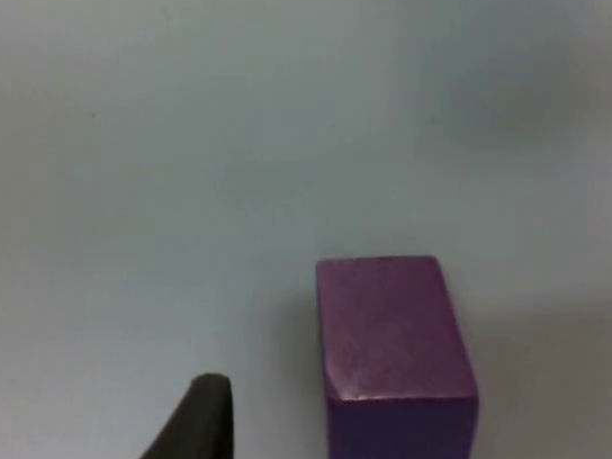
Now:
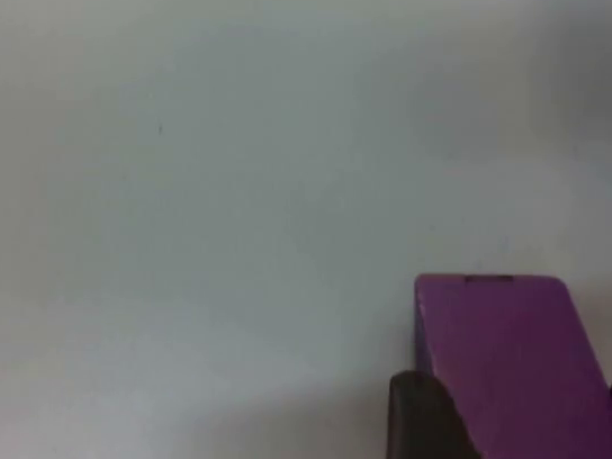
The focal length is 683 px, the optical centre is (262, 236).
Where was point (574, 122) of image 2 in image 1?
[445, 95]
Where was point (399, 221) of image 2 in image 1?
[303, 182]
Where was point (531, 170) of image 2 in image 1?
[411, 137]
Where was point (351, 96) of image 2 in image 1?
[261, 79]
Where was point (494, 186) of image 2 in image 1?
[380, 150]
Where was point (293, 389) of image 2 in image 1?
[217, 325]
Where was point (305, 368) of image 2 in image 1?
[227, 307]
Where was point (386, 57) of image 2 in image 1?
[289, 47]
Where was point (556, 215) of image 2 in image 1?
[432, 173]
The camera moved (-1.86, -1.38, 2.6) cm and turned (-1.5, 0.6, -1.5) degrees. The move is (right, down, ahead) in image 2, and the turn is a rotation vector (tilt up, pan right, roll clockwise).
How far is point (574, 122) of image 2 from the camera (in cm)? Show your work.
In image 1: (445, 95)
Lens distortion: small
Corrected for the turn = (445, 95) rotated by (1.5, -0.6, 1.5) degrees = (442, 81)
Disparity in x = 442 − 574 = -132 px
Pixels from centre = 442 − 262 = 180 px
Depth = (focal length × move right − pixels from centre × move ahead) / disparity = (683 × (-1.86) − 180 × 2.6) / (-132) = (-1270.38 − 468) / (-132) = -1738.38 / (-132) = 13.2 cm
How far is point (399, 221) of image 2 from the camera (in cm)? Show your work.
In image 1: (303, 182)
Lens distortion: small
Corrected for the turn = (303, 182) rotated by (1.5, -0.6, 1.5) degrees = (298, 165)
Disparity in x = 298 − 399 = -101 px
Pixels from centre = 298 − 262 = 36 px
Depth = (focal length × move right − pixels from centre × move ahead) / disparity = (683 × (-1.86) − 36 × 2.6) / (-101) = (-1270.38 − 93.6) / (-101) = -1363.98 / (-101) = 13.5 cm
